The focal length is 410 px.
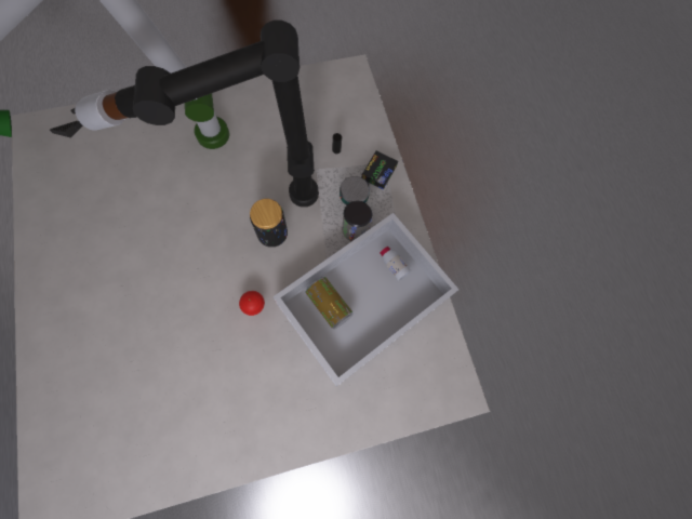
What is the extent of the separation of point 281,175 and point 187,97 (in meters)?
0.516

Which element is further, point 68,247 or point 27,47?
point 27,47

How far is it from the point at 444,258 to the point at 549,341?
571 mm

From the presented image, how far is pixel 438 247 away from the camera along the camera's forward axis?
1.915 meters

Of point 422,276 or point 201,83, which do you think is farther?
point 422,276

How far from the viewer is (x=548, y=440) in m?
1.668

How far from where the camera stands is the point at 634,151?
2.138m

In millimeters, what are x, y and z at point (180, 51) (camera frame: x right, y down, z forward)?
(-887, -1112, 2204)

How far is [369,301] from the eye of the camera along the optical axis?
3.555ft

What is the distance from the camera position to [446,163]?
2.060 metres

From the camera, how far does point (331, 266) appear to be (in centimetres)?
107.5

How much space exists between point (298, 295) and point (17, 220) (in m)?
0.788

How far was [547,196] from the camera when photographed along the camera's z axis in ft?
6.657

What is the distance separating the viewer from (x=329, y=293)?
1019mm

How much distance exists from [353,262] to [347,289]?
0.252ft

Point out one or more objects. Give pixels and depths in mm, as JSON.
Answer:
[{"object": "can", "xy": [354, 189], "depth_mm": 1150}, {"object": "bottle", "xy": [395, 263], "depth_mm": 1076}, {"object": "jar", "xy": [268, 222], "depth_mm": 997}]

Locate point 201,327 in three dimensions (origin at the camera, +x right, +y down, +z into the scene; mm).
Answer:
(-365, 171, 1045)

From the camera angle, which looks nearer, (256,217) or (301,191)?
(256,217)
